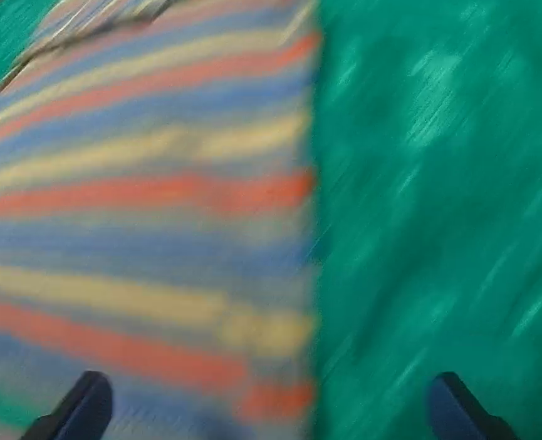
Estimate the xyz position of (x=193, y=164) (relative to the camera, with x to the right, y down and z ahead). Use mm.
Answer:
(-35, -26, 172)

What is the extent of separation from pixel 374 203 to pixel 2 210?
0.238m

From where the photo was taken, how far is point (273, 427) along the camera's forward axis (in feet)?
0.409

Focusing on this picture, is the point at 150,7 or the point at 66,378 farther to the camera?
the point at 150,7

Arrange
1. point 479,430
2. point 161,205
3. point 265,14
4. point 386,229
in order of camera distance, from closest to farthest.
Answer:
point 479,430, point 386,229, point 161,205, point 265,14

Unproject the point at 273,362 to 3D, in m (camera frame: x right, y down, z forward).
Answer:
(0.001, 0.051, 0.131)

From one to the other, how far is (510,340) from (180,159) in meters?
0.155

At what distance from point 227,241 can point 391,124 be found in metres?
0.085

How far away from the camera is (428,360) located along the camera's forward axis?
11.3 centimetres

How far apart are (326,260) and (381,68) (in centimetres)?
10.3

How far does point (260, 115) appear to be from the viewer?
0.171 metres

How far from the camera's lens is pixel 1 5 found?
805 millimetres

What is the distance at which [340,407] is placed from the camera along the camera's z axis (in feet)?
0.393

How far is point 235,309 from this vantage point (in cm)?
14.1

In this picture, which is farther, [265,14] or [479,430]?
[265,14]

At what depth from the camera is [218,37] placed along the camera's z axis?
221 millimetres

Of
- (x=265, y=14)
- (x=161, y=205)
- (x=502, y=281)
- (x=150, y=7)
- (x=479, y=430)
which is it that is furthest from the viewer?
(x=150, y=7)

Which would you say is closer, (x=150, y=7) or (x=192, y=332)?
(x=192, y=332)

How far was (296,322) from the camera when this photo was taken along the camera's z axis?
13.5cm

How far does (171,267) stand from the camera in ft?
0.511

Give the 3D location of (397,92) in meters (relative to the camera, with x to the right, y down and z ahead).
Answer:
(0.058, -0.060, 0.165)

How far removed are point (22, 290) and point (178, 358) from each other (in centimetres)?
11.5

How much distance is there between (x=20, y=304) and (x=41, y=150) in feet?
0.355
